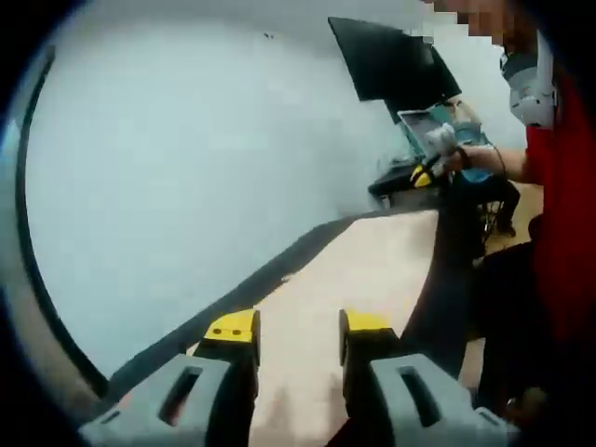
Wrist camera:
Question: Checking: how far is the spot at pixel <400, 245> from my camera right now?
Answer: That's 41.6 centimetres.

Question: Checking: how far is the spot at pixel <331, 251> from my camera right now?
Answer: That's 56.7 centimetres.

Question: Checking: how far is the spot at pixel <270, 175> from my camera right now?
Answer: That's 89.3 centimetres.

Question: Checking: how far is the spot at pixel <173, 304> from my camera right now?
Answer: That's 51.7 centimetres.

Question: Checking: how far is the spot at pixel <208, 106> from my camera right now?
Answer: That's 70.8 centimetres.

